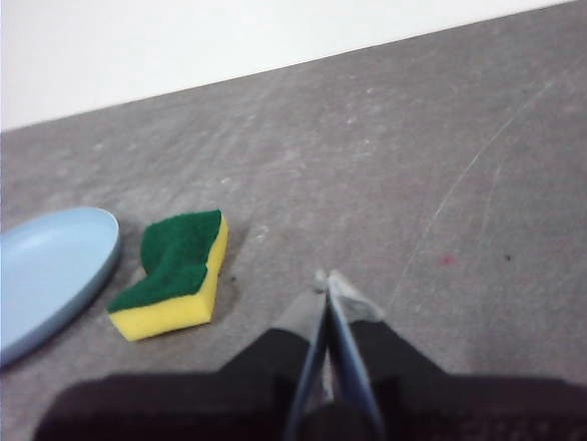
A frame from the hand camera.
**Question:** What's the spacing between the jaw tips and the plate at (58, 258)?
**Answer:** about 0.401 m

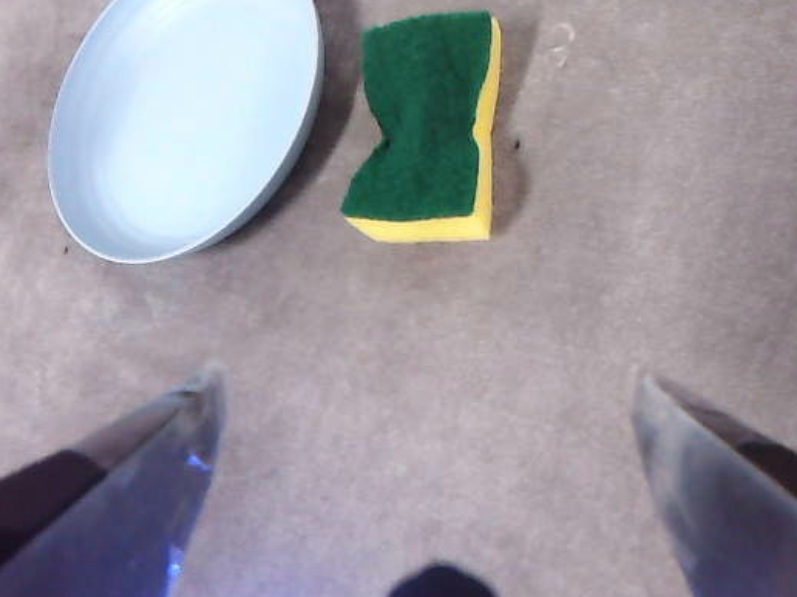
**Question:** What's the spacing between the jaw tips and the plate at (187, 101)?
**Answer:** about 0.349 m

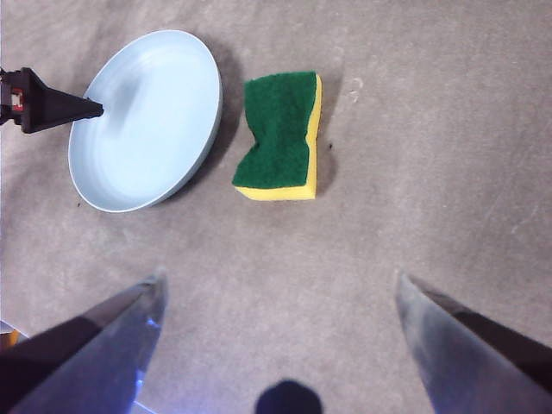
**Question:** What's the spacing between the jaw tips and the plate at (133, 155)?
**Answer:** about 0.340 m

